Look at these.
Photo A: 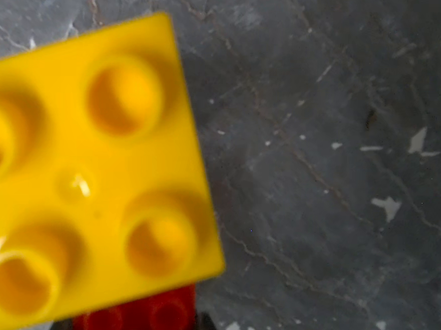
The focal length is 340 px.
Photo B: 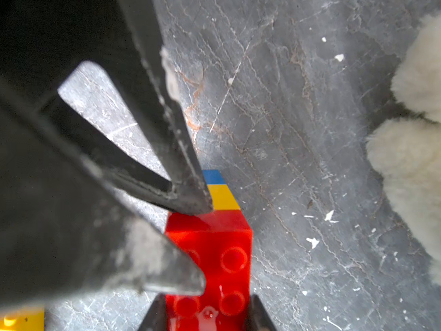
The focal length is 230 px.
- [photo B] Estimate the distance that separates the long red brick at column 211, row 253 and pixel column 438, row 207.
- approximately 6 inches
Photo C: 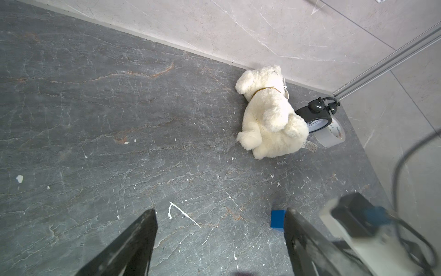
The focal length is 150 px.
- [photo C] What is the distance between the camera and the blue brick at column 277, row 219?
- approximately 13 inches
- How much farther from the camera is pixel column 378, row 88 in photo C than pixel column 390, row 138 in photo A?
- 20 inches
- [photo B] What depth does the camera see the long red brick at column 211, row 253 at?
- approximately 3 inches
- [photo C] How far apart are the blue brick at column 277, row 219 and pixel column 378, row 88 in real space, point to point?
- approximately 28 inches
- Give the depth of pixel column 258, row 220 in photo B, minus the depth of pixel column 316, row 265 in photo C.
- 4 inches
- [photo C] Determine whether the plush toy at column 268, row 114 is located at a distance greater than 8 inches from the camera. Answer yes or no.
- yes
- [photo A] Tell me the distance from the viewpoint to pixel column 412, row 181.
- approximately 6 inches
